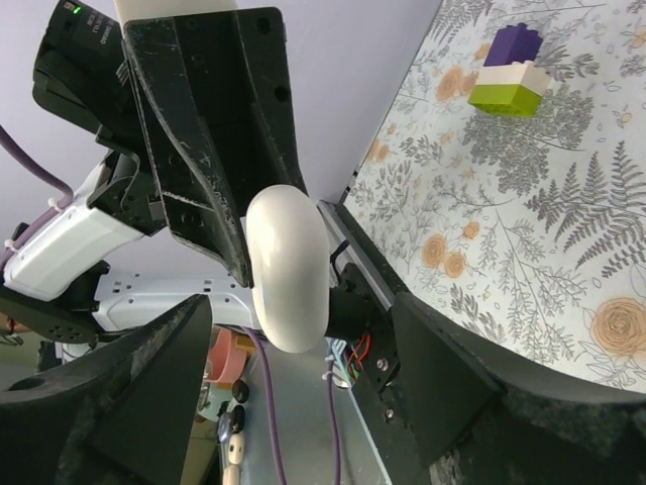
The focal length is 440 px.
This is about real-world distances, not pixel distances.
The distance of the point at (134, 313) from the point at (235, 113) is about 34 centimetres.
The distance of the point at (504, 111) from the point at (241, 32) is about 33 centimetres.
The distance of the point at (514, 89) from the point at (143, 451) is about 43 centimetres.
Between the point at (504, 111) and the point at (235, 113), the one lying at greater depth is the point at (504, 111).
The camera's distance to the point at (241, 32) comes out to 20 centimetres.
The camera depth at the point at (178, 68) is 19 centimetres.
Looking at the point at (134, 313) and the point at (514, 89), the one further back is the point at (134, 313).
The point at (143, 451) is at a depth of 9 centimetres.
